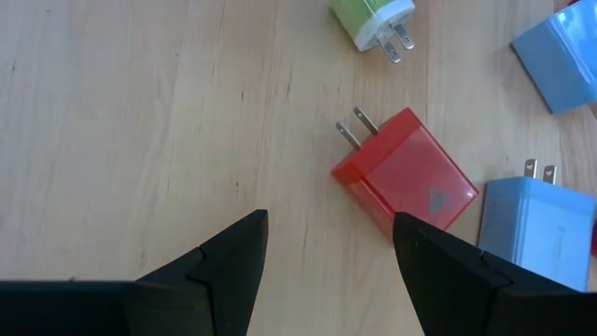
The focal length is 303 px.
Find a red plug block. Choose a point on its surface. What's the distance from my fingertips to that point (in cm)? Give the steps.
Where the fingertips would meet: pixel (329, 223), depth ≈ 11.0 cm
Red plug block: pixel (405, 173), depth ≈ 13.8 cm
Forward = object depth − fingertip depth = 13.8 − 11.0 = 2.8 cm
Right of the fingertips ≈ 3.8 cm
Down from the fingertips ≈ -1.8 cm
Total distance = √(forward² + right² + down²) = √(2.8² + 3.8² + (-1.8)²) = 5.1 cm
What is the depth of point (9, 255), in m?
0.130
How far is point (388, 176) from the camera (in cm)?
13.6
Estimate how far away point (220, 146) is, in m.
0.154
